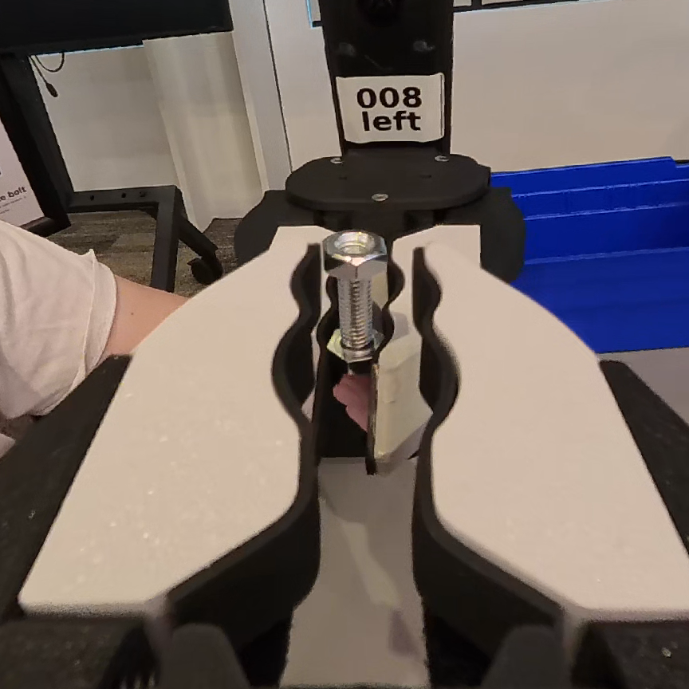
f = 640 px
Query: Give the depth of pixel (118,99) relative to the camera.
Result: Around 10 feet
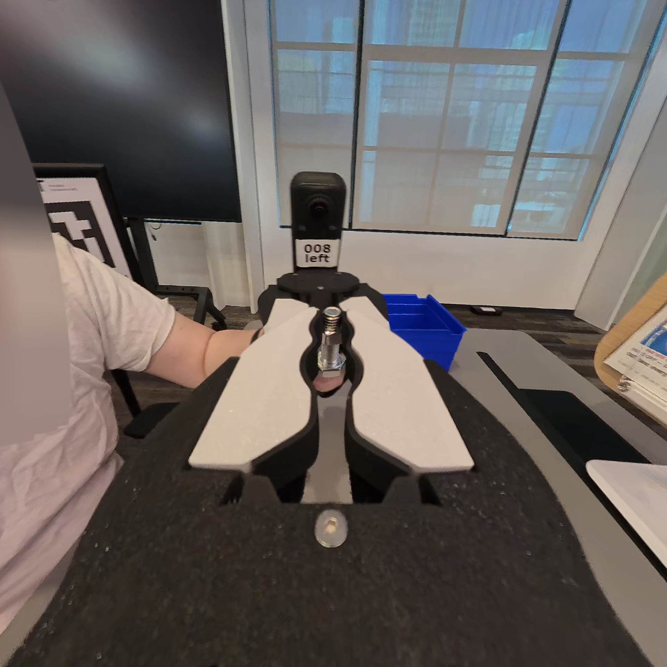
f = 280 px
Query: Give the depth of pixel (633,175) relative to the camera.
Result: Around 8 feet
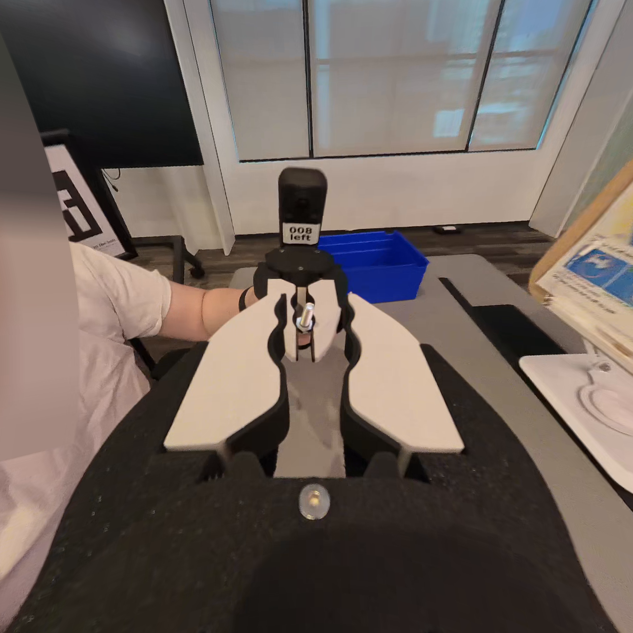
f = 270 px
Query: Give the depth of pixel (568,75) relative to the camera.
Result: Around 8 feet
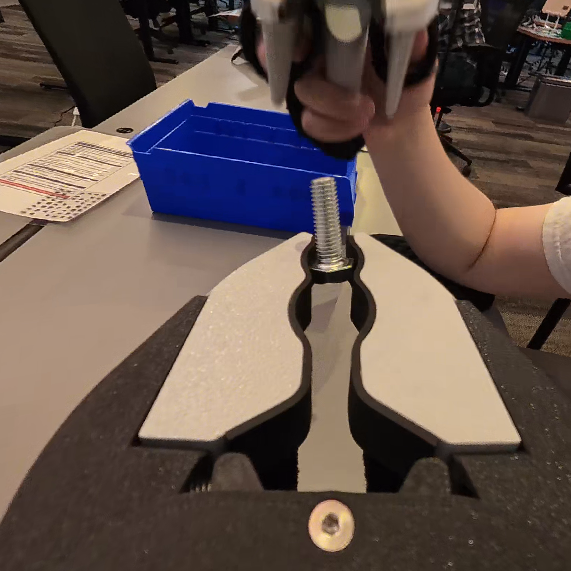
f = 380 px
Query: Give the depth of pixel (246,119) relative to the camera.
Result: Around 2 feet
